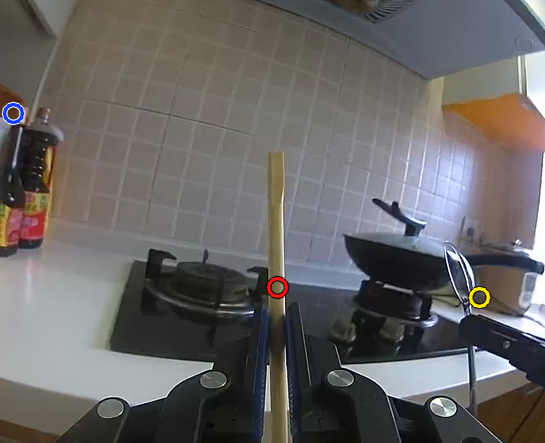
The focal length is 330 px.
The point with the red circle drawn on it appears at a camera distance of 14.0 cm.
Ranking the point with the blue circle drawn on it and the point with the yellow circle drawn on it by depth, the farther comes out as the point with the yellow circle drawn on it.
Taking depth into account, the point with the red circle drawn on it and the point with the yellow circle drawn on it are 111.0 cm apart.
